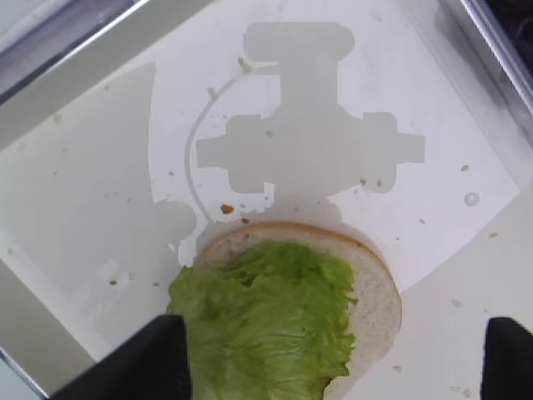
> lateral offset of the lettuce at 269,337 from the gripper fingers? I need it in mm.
Roughly 23 millimetres to the left for the lettuce at 269,337.
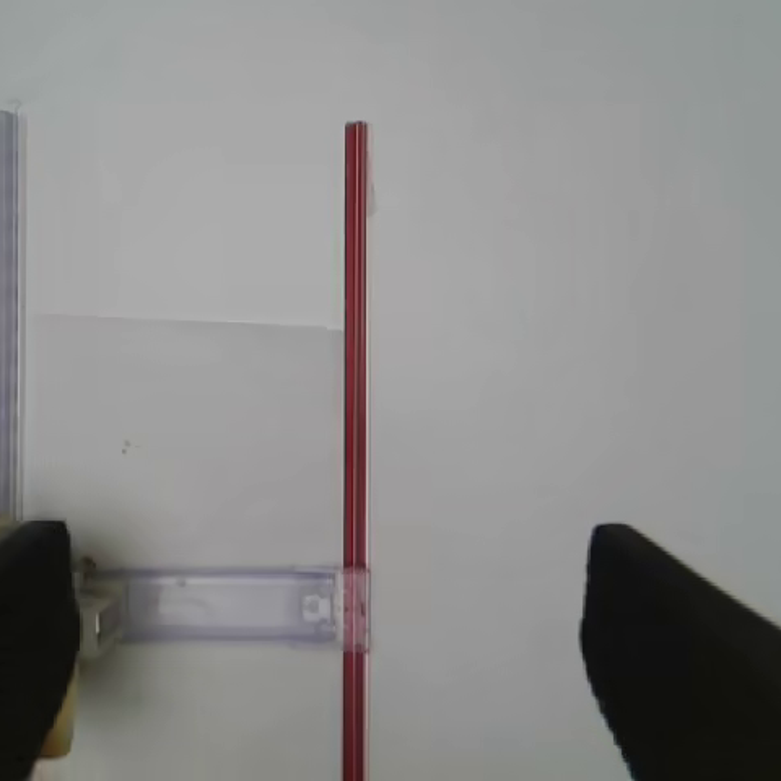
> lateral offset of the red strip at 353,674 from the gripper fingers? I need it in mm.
Roughly 12 millimetres to the right for the red strip at 353,674.
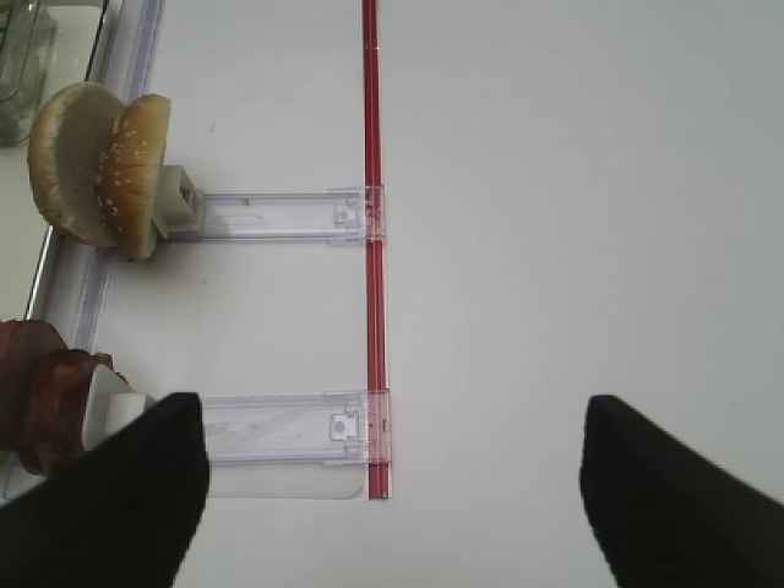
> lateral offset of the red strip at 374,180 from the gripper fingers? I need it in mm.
Roughly 12 millimetres to the left for the red strip at 374,180.
